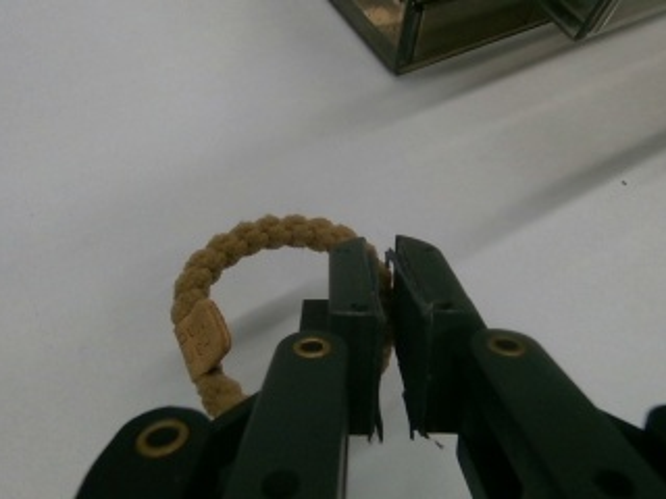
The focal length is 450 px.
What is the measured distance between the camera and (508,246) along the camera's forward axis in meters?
0.170

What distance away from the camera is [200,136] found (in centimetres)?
18.7

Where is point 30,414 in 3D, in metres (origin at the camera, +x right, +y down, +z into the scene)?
(-0.089, 0.049, 0.131)

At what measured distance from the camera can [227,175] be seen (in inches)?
6.99

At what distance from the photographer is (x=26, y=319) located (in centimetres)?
14.5

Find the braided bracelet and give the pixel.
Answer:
(246, 244)

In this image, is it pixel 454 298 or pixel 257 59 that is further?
pixel 257 59

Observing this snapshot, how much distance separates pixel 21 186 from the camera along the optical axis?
0.557ft

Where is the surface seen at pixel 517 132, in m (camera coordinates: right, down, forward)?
(0.081, -0.052, 0.199)

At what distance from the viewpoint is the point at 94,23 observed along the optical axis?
21.7 cm

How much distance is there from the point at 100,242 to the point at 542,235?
16.4cm

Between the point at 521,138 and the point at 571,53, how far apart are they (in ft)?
0.236

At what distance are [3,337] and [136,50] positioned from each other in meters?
0.140

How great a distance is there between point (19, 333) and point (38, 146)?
0.262 feet

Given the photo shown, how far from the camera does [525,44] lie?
22.9cm

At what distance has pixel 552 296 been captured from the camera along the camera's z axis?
0.526 ft

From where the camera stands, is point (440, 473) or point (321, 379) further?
point (440, 473)

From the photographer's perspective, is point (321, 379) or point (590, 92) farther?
point (590, 92)
